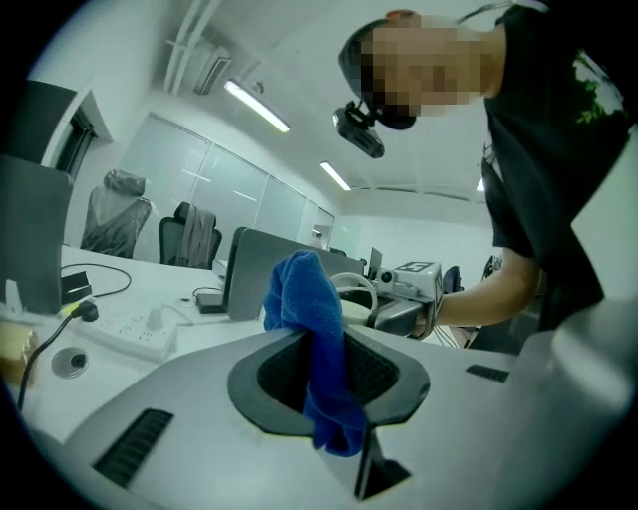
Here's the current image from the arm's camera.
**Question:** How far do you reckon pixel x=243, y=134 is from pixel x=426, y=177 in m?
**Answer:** 3.96m

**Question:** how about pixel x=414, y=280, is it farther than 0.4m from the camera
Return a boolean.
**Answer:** False

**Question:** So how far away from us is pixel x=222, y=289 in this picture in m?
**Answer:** 0.54m

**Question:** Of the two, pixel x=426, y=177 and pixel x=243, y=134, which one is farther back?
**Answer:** Pixel x=426, y=177

